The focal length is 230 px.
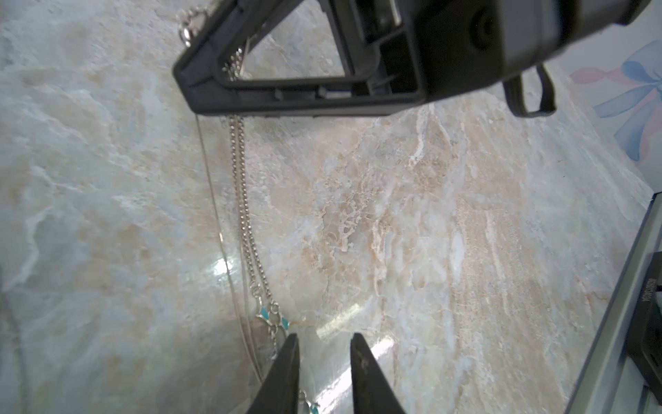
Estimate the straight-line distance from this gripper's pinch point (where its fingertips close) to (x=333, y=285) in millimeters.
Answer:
35

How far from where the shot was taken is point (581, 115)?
0.373 metres

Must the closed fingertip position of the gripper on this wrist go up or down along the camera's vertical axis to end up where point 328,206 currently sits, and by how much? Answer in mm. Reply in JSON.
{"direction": "up", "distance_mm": 53}

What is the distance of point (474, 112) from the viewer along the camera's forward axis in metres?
0.249

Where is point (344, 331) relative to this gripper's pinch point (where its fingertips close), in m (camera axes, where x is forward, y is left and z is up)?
(0.027, -0.009, -0.009)

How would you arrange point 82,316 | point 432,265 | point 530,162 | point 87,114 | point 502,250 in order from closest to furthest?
point 82,316 → point 87,114 → point 432,265 → point 502,250 → point 530,162

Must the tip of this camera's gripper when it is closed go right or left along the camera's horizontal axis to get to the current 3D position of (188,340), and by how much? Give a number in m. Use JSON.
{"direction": "left", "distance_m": 0.058}

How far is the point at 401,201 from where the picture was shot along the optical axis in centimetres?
16.7

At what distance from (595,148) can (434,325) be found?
0.427 meters

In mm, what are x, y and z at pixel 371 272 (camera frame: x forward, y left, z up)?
(139, -27, -35)

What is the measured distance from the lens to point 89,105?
0.371 feet

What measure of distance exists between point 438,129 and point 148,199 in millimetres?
225

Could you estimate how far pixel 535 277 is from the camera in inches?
7.68

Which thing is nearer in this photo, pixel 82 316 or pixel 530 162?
pixel 82 316

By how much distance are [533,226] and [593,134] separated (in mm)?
293

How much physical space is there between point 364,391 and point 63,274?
119mm

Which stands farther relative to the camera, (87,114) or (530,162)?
(530,162)

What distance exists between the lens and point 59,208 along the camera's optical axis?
0.315 feet

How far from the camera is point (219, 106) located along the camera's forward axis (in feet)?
0.264

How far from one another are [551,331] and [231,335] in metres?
0.235

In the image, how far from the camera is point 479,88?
2.45 inches

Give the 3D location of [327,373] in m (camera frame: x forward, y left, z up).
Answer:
(0.112, -0.001, -0.074)

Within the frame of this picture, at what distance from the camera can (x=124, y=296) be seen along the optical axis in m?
0.094

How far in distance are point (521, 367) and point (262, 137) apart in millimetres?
225

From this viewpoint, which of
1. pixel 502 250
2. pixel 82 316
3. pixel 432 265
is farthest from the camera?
pixel 502 250

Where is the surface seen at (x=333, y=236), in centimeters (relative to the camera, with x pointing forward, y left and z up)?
(13.8, -0.4, -1.4)
